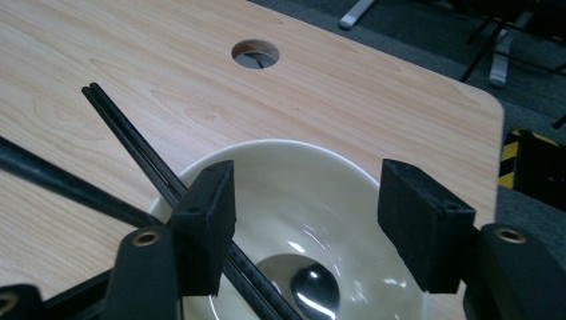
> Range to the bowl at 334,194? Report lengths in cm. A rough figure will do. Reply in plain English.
That's 16 centimetres.
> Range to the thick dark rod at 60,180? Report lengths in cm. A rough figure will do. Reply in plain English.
That's 10 centimetres.
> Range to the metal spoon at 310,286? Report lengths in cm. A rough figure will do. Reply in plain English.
That's 16 centimetres.
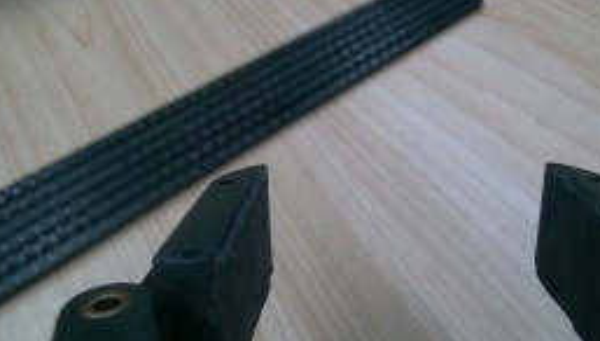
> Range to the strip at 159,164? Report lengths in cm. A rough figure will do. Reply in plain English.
That's 17 centimetres.
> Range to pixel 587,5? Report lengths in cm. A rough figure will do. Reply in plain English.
That's 18 centimetres.
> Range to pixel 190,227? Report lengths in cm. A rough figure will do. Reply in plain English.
That's 8 centimetres.
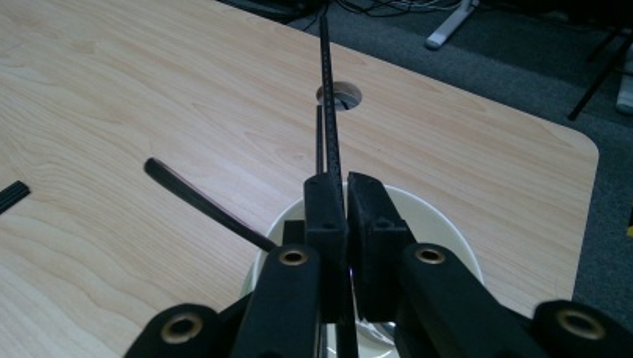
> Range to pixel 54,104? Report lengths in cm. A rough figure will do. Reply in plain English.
That's 36 centimetres.
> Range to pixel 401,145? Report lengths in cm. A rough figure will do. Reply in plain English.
That's 33 centimetres.
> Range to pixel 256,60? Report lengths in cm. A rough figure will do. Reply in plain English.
That's 41 centimetres.
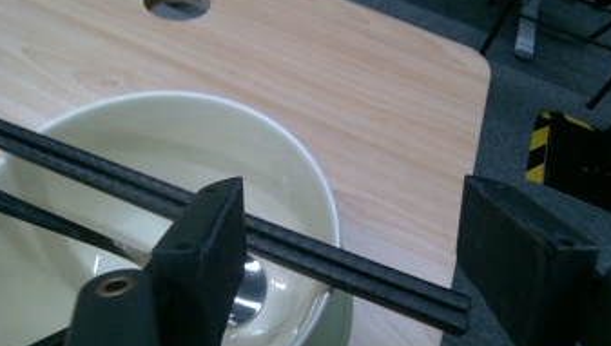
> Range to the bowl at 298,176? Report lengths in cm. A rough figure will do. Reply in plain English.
That's 16 centimetres.
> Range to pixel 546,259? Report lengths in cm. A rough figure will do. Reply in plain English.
That's 7 centimetres.
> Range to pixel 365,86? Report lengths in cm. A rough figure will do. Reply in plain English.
That's 29 centimetres.
